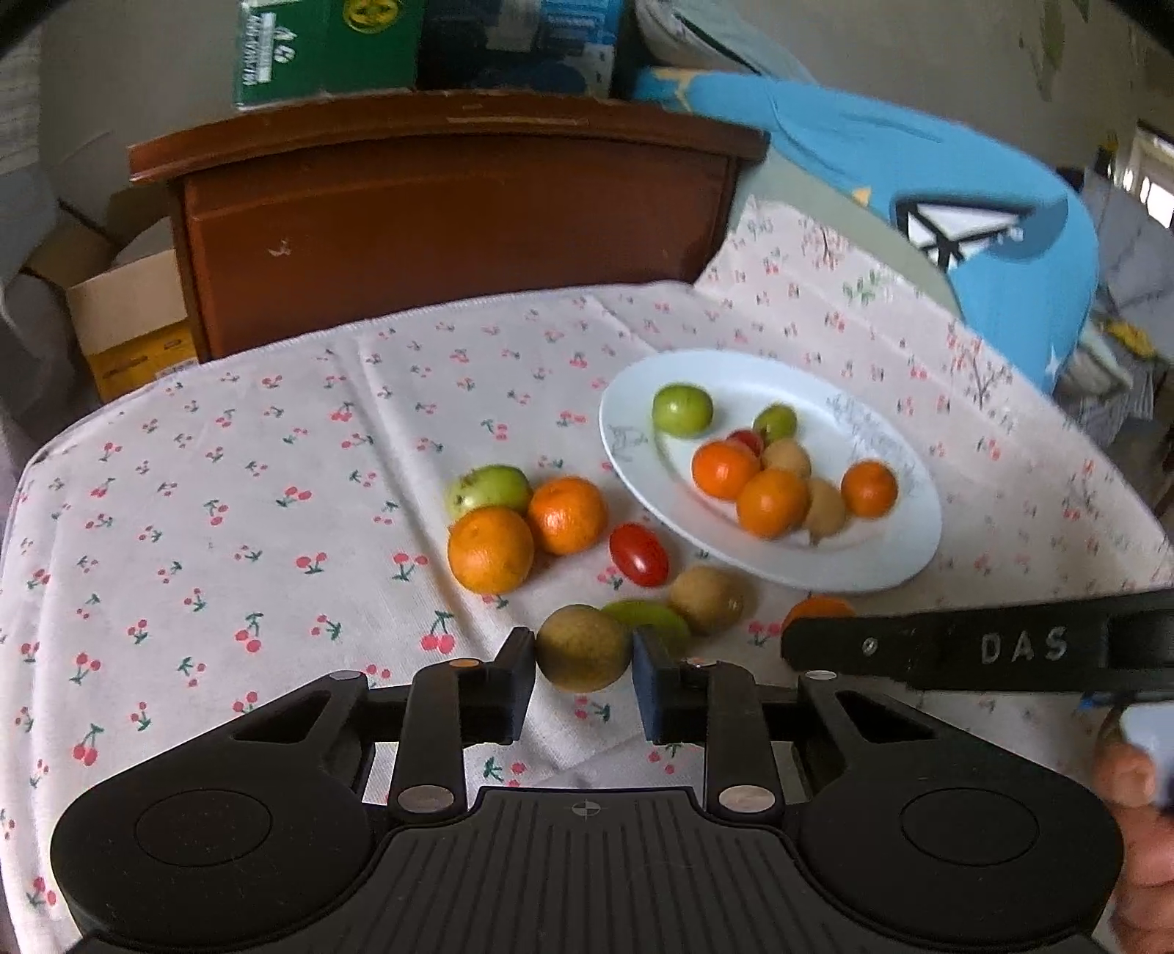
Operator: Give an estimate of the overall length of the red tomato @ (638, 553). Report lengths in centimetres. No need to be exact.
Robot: ~3 cm
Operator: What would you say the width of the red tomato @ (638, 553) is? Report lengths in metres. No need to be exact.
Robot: ~0.02 m
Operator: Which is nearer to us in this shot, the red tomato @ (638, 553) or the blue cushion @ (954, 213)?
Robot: the red tomato
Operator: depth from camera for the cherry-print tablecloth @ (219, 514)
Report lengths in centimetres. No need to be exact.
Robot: ~22 cm
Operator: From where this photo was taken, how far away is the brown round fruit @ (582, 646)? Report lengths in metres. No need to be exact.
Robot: ~0.15 m
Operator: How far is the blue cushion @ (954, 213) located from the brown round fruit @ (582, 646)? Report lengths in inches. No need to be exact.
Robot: ~15 in
